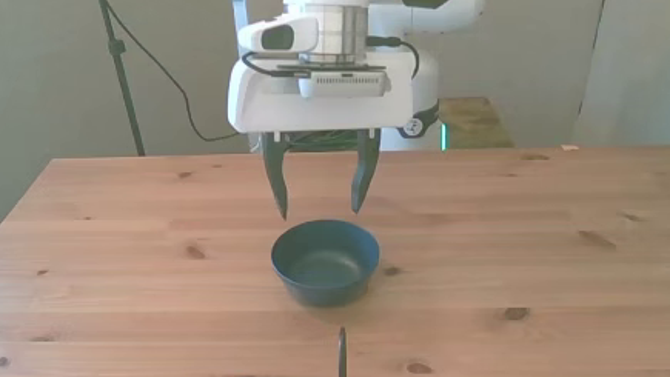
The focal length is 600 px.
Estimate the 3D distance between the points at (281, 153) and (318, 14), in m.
0.146
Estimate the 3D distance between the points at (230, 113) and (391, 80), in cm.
17.4
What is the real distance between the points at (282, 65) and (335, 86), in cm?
6.5
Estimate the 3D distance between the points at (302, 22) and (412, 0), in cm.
13.8
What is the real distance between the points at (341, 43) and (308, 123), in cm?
8.9
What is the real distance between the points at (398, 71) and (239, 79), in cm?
17.1
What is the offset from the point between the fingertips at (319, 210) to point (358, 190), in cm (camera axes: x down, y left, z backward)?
-2.2, -4.3, 0.4
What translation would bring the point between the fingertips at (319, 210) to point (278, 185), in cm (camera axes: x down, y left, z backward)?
-2.7, 4.4, 3.6
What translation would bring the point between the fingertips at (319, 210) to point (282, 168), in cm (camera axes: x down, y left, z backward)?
-4.5, 3.9, 4.0
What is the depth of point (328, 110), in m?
0.627
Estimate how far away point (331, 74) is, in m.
0.617
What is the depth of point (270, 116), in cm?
60.9
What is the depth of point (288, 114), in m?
0.615
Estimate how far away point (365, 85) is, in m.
0.635
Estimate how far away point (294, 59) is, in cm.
59.1
